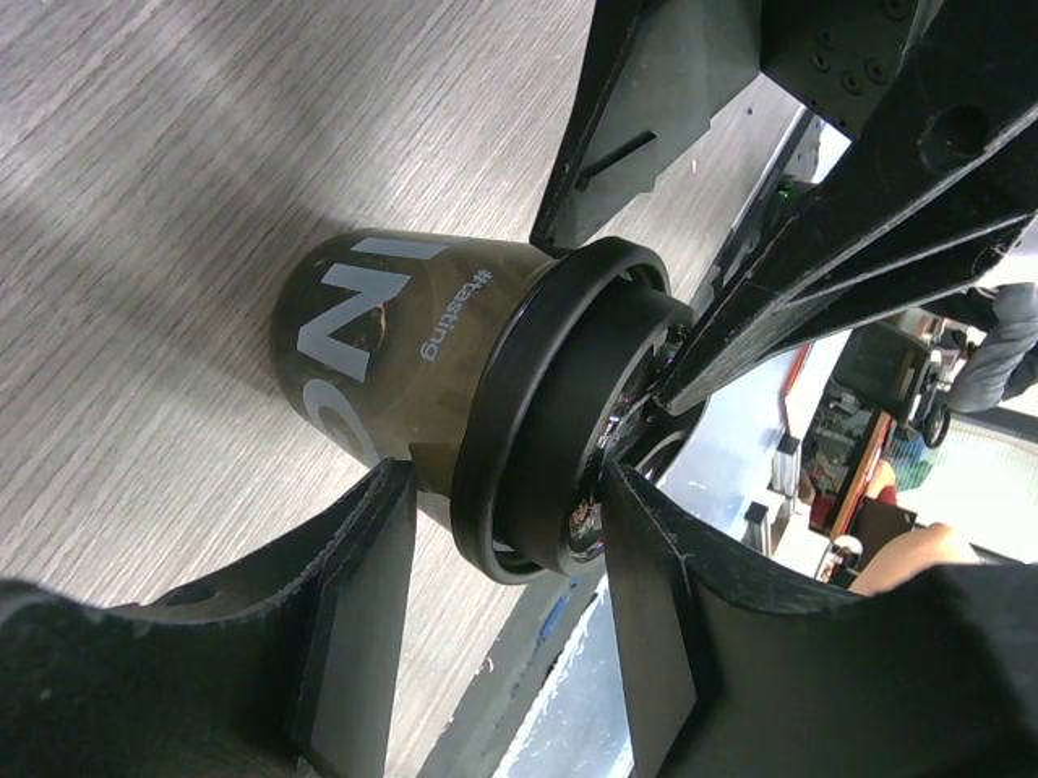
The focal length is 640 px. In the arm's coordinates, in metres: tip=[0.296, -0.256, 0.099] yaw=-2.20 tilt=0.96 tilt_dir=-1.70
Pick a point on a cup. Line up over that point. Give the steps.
Cup: pixel (398, 341)
Where the gripper would land: (506, 470)
Error right in the picture ≈ -0.008 m
Error up in the picture ≈ 0.028 m
Picture right, in the arm's axes = (cos(yaw), sin(yaw)) = (cos(-2.20), sin(-2.20)) = (-0.589, -0.808)
Picture up, in the arm's axes = (-sin(yaw), cos(yaw)) = (0.808, -0.589)
Move = error right × picture right + error up × picture up = -0.008 × (-0.589, -0.808) + 0.028 × (0.808, -0.589) = (0.027, -0.010) m
Goal = tip + move = (0.296, -0.256) + (0.027, -0.010) = (0.323, -0.266) m
Distance to move = √(0.027² + (-0.010)²) = 0.029 m
Lined up to begin with (within 0.02 m)? 0.029 ≥ 0.02, so no
